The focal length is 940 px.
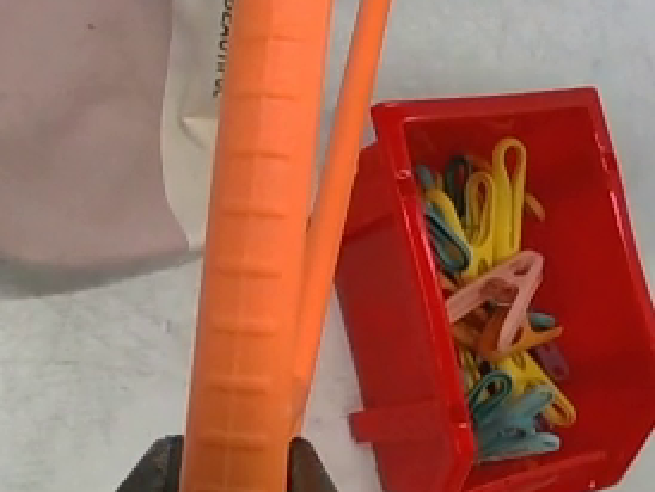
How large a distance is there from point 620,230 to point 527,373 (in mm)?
76

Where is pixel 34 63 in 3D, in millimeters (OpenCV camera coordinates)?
(-115, -72, 373)

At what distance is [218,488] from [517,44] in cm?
46.3

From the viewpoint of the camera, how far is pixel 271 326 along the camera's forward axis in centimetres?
9.5

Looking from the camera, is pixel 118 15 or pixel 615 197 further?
pixel 615 197

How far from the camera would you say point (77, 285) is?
378mm

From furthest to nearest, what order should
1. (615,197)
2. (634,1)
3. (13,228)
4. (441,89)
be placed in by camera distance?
(634,1)
(441,89)
(615,197)
(13,228)

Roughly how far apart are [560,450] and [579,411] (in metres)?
0.021

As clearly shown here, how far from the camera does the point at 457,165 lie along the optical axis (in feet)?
1.445

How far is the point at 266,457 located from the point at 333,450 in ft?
1.059

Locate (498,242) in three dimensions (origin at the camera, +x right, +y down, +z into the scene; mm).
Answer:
(77, -1, 431)

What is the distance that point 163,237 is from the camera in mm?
394

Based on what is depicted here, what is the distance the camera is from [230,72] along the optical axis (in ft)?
0.316

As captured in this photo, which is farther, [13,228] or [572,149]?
[572,149]

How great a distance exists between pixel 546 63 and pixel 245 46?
0.463 meters

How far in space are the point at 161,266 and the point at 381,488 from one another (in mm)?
140

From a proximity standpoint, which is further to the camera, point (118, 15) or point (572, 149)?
point (572, 149)

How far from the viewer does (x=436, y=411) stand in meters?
0.361

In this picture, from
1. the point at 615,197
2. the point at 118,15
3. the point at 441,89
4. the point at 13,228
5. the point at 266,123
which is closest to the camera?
the point at 266,123

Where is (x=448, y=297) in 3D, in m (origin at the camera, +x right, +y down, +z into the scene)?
(0.052, 0.023, 0.408)

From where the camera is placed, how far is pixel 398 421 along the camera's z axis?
38.6 cm

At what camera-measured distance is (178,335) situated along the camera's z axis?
393 mm

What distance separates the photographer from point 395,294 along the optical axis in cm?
38.6
